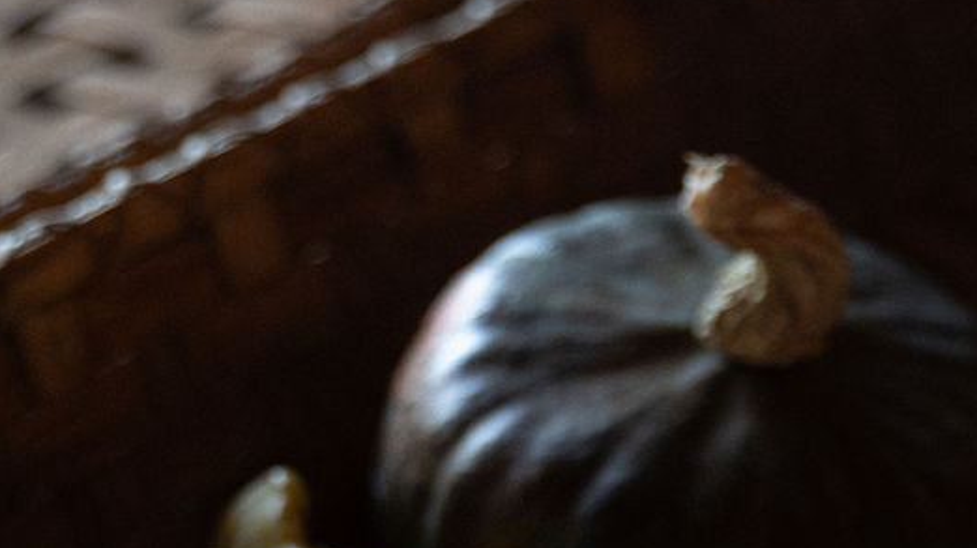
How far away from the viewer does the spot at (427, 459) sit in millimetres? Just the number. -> 907
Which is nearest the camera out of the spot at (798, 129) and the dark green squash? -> dark green squash
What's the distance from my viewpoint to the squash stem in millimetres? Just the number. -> 878
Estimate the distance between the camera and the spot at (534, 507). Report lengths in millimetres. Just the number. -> 883
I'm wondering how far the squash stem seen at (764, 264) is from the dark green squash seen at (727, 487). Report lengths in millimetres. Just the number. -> 50
